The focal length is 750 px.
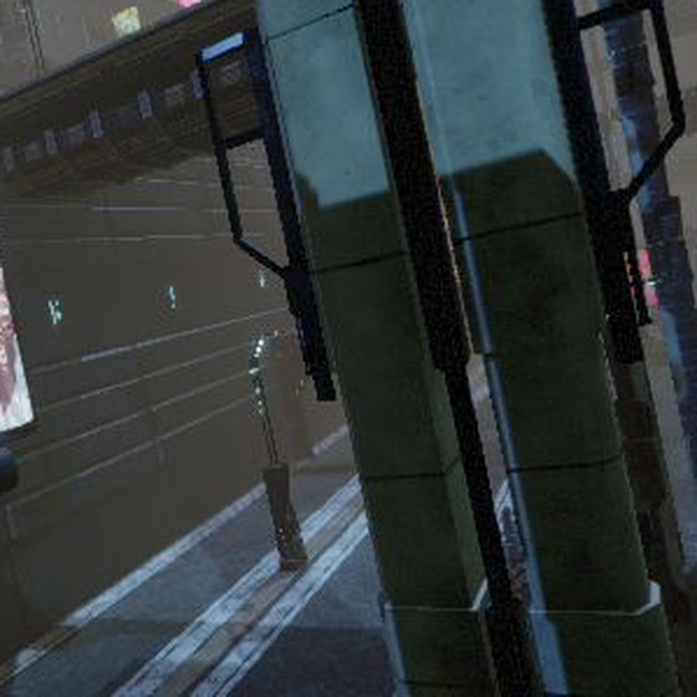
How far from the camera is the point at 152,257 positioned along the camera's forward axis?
2238cm

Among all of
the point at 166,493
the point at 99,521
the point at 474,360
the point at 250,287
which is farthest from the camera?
the point at 474,360

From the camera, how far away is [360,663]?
13.3 m

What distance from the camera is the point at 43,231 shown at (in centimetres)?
1792

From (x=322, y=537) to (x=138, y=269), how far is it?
31.2 ft

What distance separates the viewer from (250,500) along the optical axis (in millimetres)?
24854

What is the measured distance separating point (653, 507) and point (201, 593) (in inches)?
387

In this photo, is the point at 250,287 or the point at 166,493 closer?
the point at 166,493

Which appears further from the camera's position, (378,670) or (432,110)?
(378,670)

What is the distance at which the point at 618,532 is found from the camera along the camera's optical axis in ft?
19.7

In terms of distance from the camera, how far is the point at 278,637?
1462 centimetres

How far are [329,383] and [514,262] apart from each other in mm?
1943

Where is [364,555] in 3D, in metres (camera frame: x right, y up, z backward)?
(0.22, -4.91, -18.26)

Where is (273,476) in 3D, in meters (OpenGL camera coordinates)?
(-1.89, -3.02, -17.73)

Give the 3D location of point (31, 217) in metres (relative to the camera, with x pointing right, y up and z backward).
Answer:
(-8.03, 3.30, -17.59)

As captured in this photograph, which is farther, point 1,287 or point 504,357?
point 1,287

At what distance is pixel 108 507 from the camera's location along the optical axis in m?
19.1

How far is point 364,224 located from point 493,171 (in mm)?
1052

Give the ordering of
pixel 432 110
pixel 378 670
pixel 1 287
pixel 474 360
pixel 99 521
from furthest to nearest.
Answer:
1. pixel 474 360
2. pixel 99 521
3. pixel 1 287
4. pixel 378 670
5. pixel 432 110

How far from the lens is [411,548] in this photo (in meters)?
6.54

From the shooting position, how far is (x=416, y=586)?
6578 mm

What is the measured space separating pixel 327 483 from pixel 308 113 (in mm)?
20209

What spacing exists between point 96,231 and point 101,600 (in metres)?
9.80
